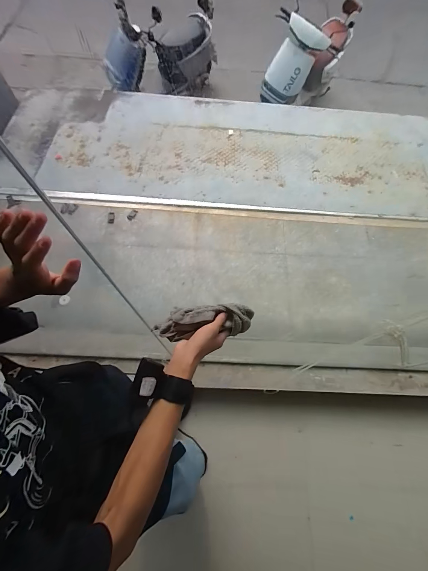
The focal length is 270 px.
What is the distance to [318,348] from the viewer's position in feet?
4.34

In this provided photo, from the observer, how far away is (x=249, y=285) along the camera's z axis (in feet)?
5.58

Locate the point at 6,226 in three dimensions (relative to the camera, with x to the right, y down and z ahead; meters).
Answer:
(-0.229, -0.065, 0.311)

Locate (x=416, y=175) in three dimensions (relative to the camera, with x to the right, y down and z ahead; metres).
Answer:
(1.644, -0.896, 2.092)

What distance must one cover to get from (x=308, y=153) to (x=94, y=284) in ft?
6.42

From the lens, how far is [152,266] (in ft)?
5.74

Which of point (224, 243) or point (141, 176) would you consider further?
point (141, 176)

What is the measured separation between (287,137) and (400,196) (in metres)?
1.04

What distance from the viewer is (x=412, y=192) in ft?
6.60

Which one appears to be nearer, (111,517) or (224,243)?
(111,517)

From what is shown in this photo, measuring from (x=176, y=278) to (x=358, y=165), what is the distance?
1776mm

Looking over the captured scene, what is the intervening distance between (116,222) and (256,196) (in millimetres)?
1018

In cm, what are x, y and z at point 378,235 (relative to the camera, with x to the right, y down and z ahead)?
(117.7, -35.6, 184.7)

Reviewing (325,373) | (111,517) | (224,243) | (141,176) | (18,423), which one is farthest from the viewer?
(141,176)

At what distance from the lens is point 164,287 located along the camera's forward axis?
66.98 inches

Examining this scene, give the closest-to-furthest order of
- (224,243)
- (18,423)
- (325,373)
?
(18,423) → (325,373) → (224,243)

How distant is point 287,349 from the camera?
1341 millimetres

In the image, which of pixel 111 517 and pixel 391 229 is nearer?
pixel 111 517

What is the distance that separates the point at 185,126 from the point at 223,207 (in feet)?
2.89

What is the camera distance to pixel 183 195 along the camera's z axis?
198.1cm

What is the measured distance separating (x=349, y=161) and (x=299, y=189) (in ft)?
1.91

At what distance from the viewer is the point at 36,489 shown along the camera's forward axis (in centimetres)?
28.2

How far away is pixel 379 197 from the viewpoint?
6.564 ft
